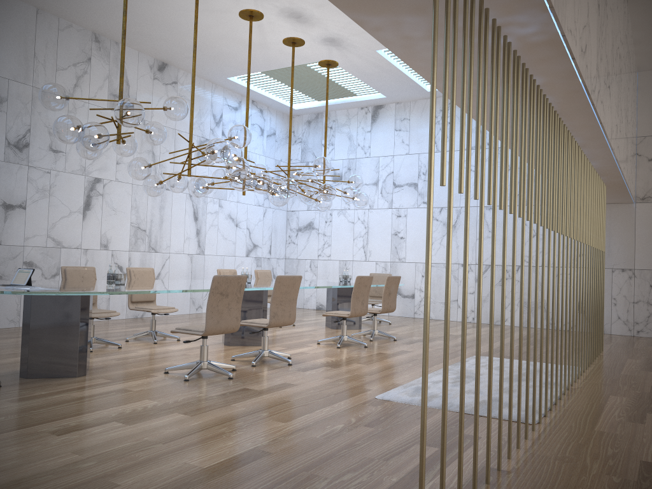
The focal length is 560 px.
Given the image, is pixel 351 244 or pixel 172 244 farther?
pixel 351 244

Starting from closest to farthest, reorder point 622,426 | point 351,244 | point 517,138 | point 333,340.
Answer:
point 517,138 < point 622,426 < point 333,340 < point 351,244

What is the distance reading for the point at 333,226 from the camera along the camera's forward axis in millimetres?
14007

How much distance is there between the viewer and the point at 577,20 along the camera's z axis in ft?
12.1

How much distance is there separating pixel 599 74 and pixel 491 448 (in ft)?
10.9

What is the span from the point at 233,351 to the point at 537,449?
428cm

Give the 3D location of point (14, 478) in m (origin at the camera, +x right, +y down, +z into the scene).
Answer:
(-1.56, 1.17, 2.83)

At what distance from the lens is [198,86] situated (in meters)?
11.9

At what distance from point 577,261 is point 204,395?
3.98 metres

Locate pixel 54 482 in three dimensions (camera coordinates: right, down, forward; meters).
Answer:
(-1.35, 1.18, 2.80)

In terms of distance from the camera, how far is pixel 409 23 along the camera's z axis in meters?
3.19

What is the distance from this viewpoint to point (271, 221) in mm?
14196

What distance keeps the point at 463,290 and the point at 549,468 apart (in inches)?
55.5

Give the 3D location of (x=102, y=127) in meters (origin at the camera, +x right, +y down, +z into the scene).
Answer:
(-2.12, -1.11, 5.35)

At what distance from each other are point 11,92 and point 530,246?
809 centimetres

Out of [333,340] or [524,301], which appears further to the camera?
[524,301]

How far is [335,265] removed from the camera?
13934 millimetres

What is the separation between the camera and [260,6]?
28.1 feet

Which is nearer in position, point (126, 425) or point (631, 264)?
point (126, 425)

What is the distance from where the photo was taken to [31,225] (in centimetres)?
884

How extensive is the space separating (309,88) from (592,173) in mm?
7410

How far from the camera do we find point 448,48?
2.34 m

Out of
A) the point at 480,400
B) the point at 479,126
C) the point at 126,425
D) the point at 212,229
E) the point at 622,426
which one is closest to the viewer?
the point at 479,126
